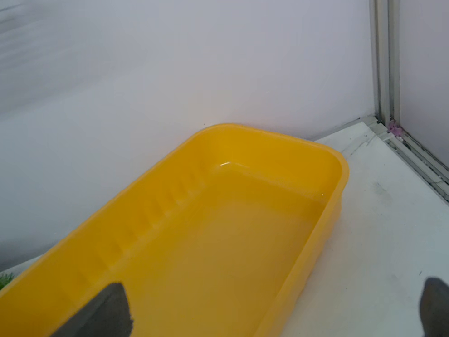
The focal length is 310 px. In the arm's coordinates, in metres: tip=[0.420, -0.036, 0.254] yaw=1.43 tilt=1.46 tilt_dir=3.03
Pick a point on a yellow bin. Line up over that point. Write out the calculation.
Yellow bin: pixel (210, 238)
Going straight down, the gripper lands: below the image
Error right in the image ≈ -0.137 m
Error up in the image ≈ 0.206 m
Image right, in the arm's axes = (cos(yaw), sin(yaw)) = (cos(1.43), sin(1.43)) = (0.140, 0.990)
Image up, in the arm's axes = (-sin(yaw), cos(yaw)) = (-0.990, 0.140)
Move = error right × image right + error up × image up = -0.137 × (0.140, 0.990) + 0.206 × (-0.990, 0.140) = (-0.223, -0.107) m
Goal = tip + move = (0.420, -0.036) + (-0.223, -0.107) = (0.197, -0.143) m
Length of the move = √((-0.223)² + (-0.107)²) = 0.247 m
Lined up already (within 0.02 m)? 0.247 ≥ 0.02, so no
